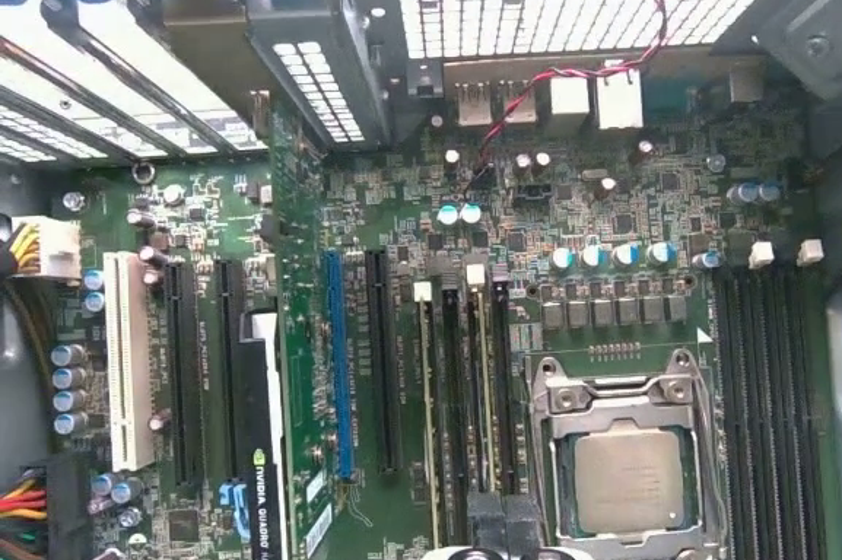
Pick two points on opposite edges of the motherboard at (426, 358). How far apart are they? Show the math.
Physical size: about 31.3 cm
Edges: (61, 386), (819, 329)
Size in pixels = sqrt((819 - 61)^2 + (386 - 329)^2) = 760 px
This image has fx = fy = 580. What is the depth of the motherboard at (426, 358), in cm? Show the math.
Distance from the camera = focal length * physical size / size in pixels = 580 * 31.3 / 760 = 23.9 cm
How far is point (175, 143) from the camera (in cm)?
22.2
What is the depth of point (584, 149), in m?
0.243
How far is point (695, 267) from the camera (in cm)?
24.3
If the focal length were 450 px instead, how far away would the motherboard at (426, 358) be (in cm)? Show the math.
Distance from the camera = focal length * physical size / size in pixels = 450 * 31.3 / 760 = 18.5 cm
